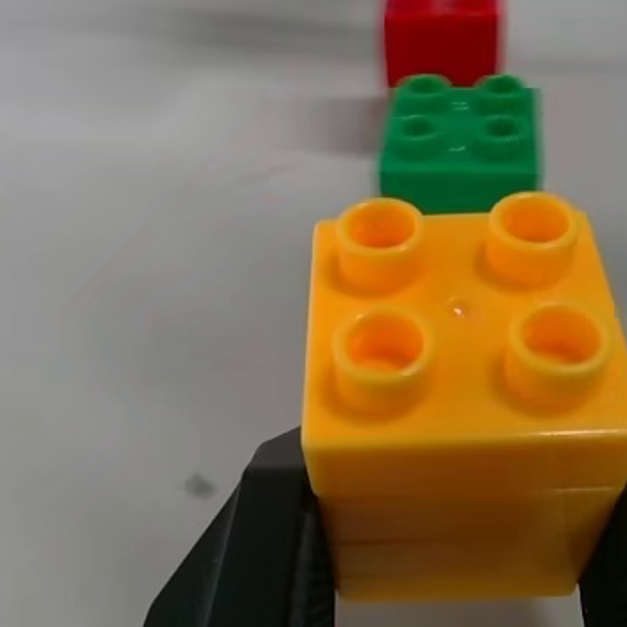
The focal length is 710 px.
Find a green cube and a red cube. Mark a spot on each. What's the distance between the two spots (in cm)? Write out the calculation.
Green cube: at (460, 139), depth ≈ 13.7 cm
Red cube: at (442, 24), depth ≈ 17.4 cm
Gap in the image plane ≈ 4.3 cm
Depth gap = 17.4 − 13.7 = 3.7 cm
Straight-line distance = √(gap in the image plane² + depth gap²) = √(4.3² + 3.7²) = 5.7 cm
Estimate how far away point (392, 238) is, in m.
0.08
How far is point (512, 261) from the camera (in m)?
0.08
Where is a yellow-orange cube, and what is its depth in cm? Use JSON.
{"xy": [475, 387], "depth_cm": 7.0}
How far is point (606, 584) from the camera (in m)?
0.08
